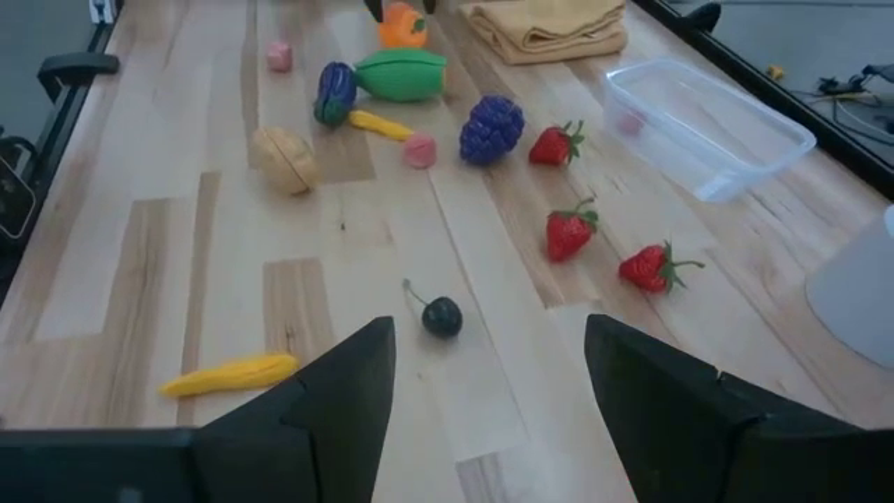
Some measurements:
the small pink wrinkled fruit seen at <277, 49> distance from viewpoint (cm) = 46
